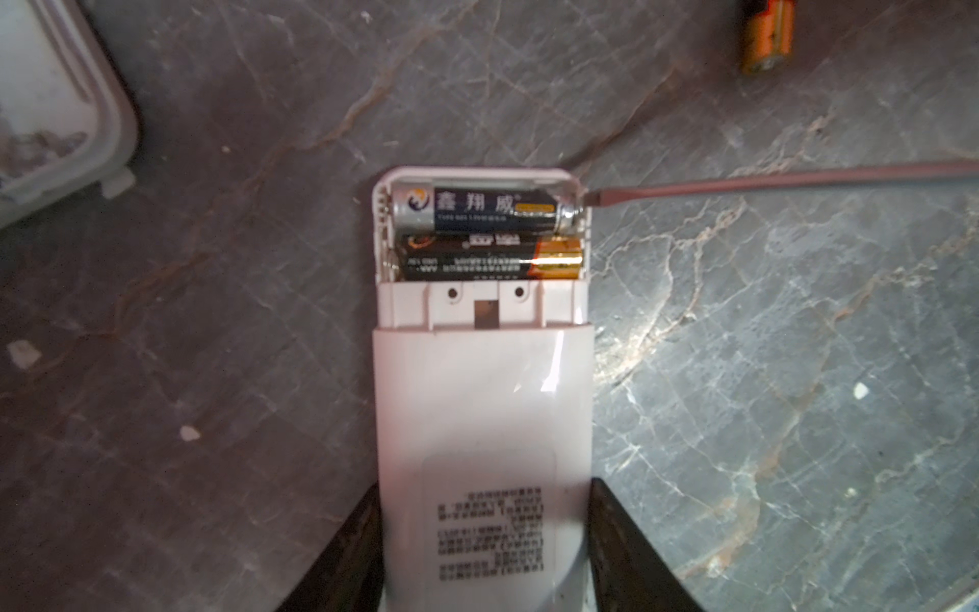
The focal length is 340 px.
Query: How much should the hand move up or down, in its own frame, to line up with the black-and-gold battery seen at [492, 259]? [inches]
Result: up 2.4 inches
Query: Along the gripper's pointing direction, how far is the fingertip plane from the silver-and-blue battery seen at [485, 207]? [inches]
Result: 0.8 inches
Query: What lateral correction lines the TCP up with the black-and-gold battery seen at [492, 259]? [inches]
Result: right 0.1 inches
Query: how much further forward from fingertips to the black-and-gold battery seen at [492, 259]
[inches]
Result: 0.6 inches
Query: Is the gripper lined up with the white plastic remote control seen at [482, 403] to within 2 inches? Write 1 for yes and 0 for no.
Result: 1
Query: Give the up/down error between the gripper's forward axis and the silver-and-blue battery seen at [485, 207], measured in the wrist camera view. [inches]
Result: up 2.8 inches
Query: Say the depth of the white plastic remote control seen at [482, 403]. [inches]
Result: 3.2 inches
